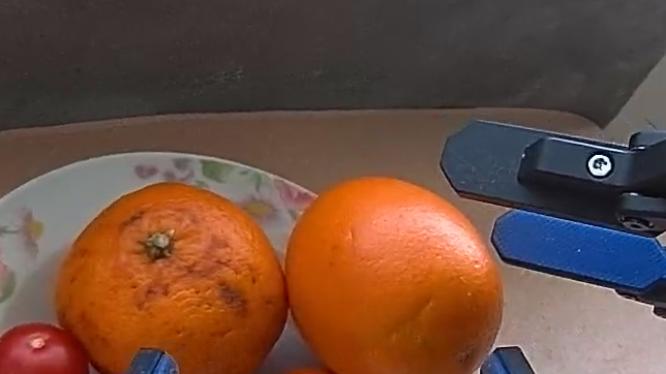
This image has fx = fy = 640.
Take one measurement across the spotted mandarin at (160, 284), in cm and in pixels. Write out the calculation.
Physical size: about 7.2 cm
Opposite edges: (61, 262), (287, 313)
Size in the image = sqrt((287 - 61)^2 + (313 - 262)^2) = 232 px
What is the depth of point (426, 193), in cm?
19.9
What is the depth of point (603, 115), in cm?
43.7
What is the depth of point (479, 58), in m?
0.34
